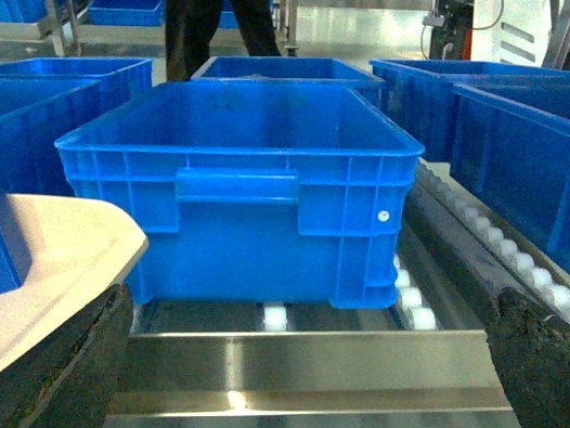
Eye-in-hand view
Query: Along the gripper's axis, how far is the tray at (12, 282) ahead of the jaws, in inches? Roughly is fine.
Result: 5 inches.
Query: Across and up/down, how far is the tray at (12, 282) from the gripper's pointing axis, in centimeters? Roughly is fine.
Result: Left 17 centimeters, down 11 centimeters.
